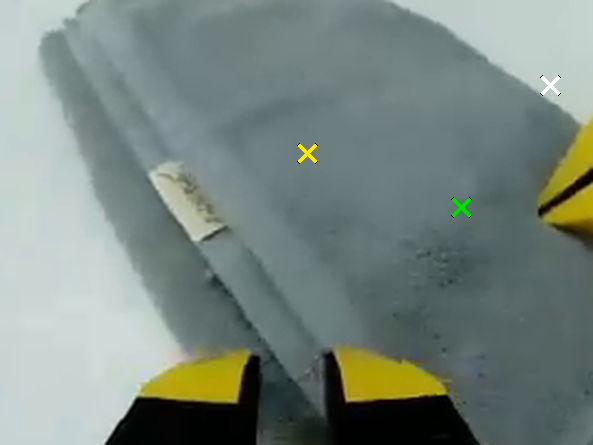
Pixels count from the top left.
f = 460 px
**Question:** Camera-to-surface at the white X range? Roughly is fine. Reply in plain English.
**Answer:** Maybe 0.23 m.

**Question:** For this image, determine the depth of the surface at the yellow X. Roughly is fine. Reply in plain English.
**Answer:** Estimated at 0.18 m.

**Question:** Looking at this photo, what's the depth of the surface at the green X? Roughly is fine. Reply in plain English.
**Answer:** Around 0.16 m.

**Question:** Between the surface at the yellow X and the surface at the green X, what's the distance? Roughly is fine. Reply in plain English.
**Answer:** ~0.06 m

